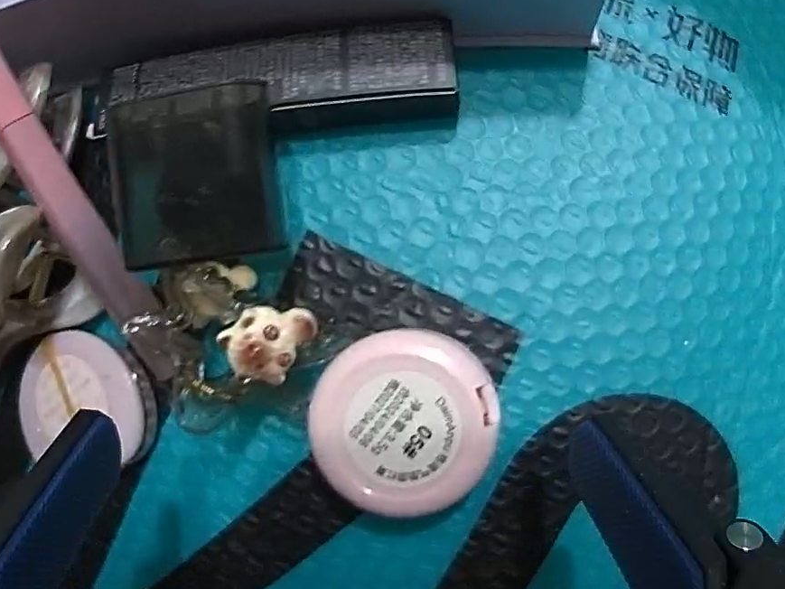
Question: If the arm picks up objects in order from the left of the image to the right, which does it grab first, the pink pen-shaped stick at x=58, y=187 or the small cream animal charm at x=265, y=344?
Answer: the pink pen-shaped stick

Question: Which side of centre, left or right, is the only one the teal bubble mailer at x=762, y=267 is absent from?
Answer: left

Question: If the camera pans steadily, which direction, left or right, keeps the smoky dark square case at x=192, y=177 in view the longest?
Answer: left

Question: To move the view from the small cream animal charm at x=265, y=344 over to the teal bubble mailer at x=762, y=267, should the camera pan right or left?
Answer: right

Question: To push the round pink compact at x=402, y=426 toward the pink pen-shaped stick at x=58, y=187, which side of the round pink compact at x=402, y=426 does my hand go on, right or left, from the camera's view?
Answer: right

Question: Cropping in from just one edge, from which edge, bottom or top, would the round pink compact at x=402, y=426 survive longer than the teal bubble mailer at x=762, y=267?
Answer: top

